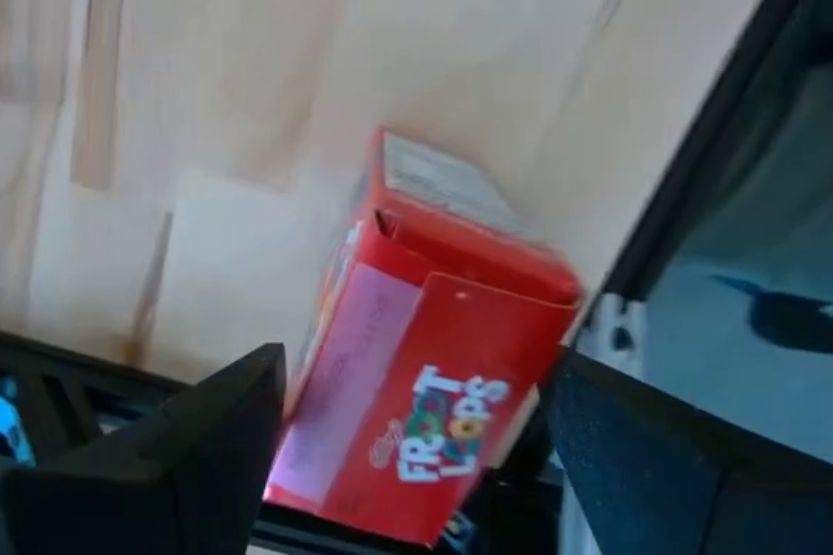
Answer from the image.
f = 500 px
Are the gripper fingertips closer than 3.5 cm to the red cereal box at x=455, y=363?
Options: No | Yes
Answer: Yes
